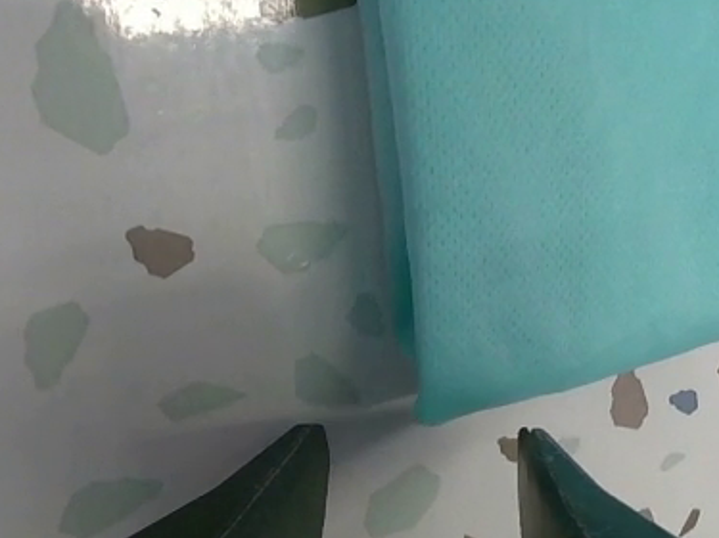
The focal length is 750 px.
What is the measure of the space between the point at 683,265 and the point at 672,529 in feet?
0.29

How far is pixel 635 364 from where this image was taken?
0.554 feet

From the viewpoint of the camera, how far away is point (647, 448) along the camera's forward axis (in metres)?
0.19

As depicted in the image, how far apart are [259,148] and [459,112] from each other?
0.04m

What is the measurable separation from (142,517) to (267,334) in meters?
0.04

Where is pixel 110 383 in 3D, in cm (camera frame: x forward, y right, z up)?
(13.6, -4.3, -2.0)

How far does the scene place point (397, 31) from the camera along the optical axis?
0.13 meters

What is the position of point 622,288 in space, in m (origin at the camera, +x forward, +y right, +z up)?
(0.157, 0.057, -0.004)

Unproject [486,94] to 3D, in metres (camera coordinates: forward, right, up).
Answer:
(0.135, 0.023, 0.031)

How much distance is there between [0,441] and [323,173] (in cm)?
7.1

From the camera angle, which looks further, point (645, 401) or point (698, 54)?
point (645, 401)

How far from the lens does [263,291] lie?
142 millimetres

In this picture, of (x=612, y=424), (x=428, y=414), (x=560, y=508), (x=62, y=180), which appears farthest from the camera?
(x=612, y=424)

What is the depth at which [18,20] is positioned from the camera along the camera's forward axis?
0.12 m

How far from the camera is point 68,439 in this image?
5.31 inches

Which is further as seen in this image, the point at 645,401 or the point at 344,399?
the point at 645,401

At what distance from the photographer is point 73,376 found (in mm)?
133

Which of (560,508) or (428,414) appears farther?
(428,414)

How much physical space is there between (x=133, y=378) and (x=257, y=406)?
2.4 cm

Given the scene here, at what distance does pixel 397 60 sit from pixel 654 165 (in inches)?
2.48

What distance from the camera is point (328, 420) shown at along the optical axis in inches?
6.04

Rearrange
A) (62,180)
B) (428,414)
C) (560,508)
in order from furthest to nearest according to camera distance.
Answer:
(428,414), (62,180), (560,508)

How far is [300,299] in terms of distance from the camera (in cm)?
14.5
